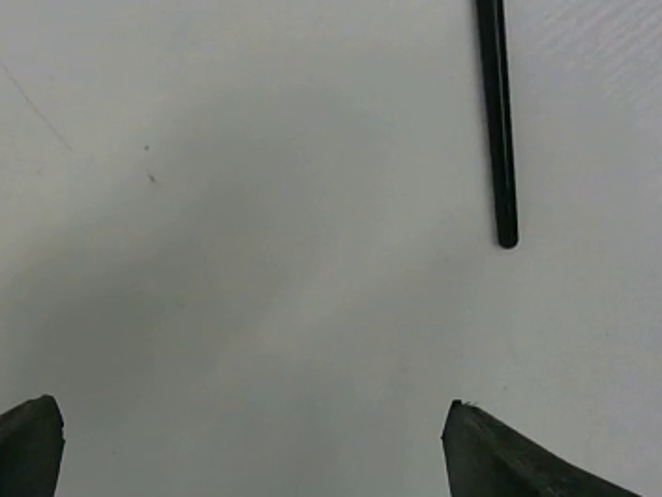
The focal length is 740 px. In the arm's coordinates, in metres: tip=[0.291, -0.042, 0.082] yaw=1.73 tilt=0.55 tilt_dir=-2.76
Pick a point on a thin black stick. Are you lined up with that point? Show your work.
Thin black stick: pixel (496, 81)
Where the gripper would land: (295, 304)
Gap right in the picture ≈ 0.053 m
Gap up in the picture ≈ 0.063 m
Picture right, in the arm's axes = (cos(yaw), sin(yaw)) = (cos(1.73), sin(1.73)) = (-0.159, 0.987)
Picture up, in the arm's axes = (-sin(yaw), cos(yaw)) = (-0.987, -0.159)
Move = gap right × picture right + gap up × picture up = 0.053 × (-0.159, 0.987) + 0.063 × (-0.987, -0.159) = (-0.071, 0.042) m
Target = tip + move = (0.291, -0.042) + (-0.071, 0.042) = (0.220, 0.000) m
Distance to move = √((-0.071)² + 0.042²) = 0.082 m
Lined up (within 0.02 m)? 0.082 ≥ 0.02, so no
